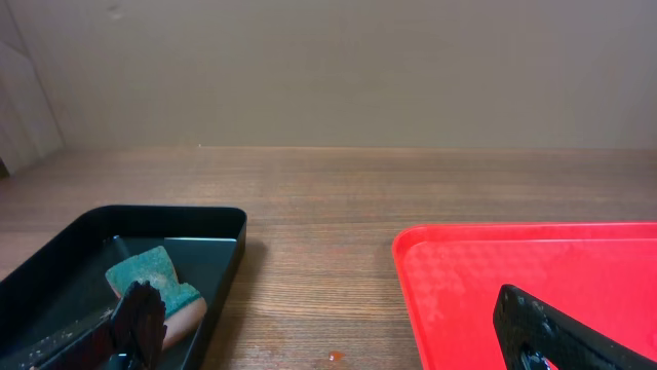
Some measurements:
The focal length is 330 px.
Which way is the tray at (55,289), left or right of the gripper jaws?
Left.
how far do the fingers have to go forward to get to the tray at (55,289)
Answer in centimetres. Round it. Write numbers in words.
Seventeen centimetres.
